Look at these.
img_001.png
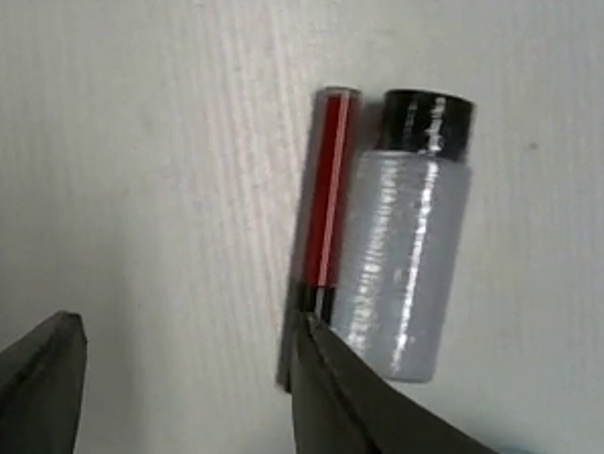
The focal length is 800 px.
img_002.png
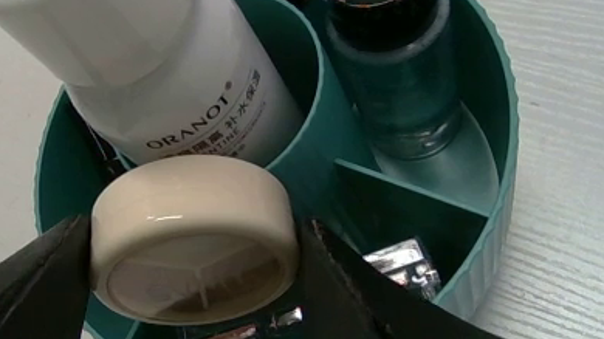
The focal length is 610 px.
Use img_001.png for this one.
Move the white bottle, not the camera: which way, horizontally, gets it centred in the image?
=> left
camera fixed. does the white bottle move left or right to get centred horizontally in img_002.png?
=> right
